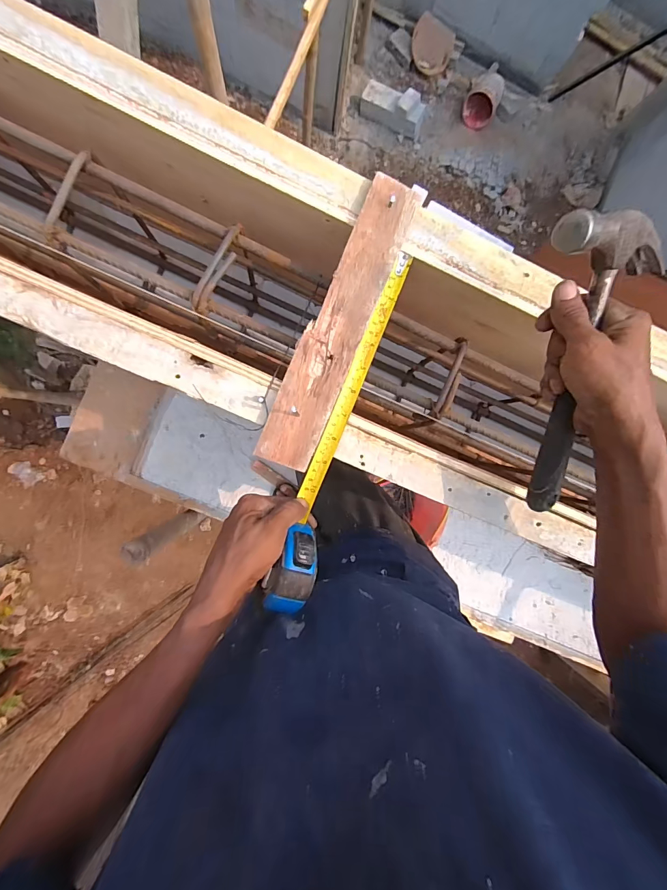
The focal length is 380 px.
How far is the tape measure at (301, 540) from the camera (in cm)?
37.4
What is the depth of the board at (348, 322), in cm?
37.0
